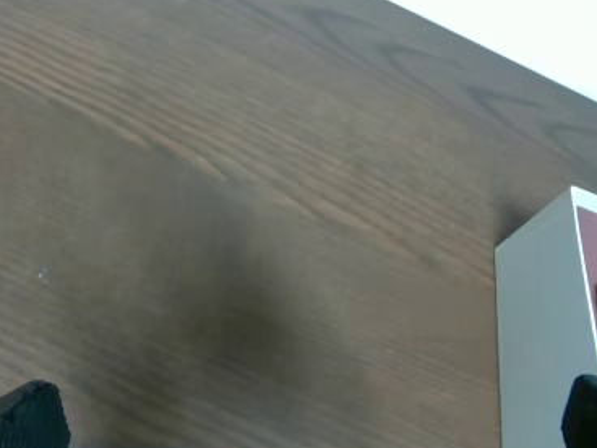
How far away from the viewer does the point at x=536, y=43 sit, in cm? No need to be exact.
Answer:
60
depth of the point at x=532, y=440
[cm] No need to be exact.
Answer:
32
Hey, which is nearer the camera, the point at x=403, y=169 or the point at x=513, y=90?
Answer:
point at x=403, y=169
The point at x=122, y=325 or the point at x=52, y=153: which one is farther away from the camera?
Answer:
point at x=52, y=153
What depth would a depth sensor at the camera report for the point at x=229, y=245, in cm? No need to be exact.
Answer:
37
